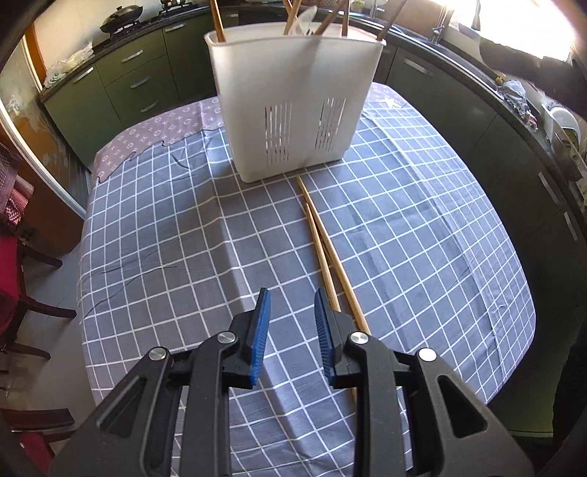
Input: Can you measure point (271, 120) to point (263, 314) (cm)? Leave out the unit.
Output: 15.5
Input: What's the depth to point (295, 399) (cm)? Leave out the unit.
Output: 15.5
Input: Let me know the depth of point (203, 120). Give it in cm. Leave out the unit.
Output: 29.1
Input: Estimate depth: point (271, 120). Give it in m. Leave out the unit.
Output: 0.173
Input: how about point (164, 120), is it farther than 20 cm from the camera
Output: Yep
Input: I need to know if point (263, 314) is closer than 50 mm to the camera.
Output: Nope
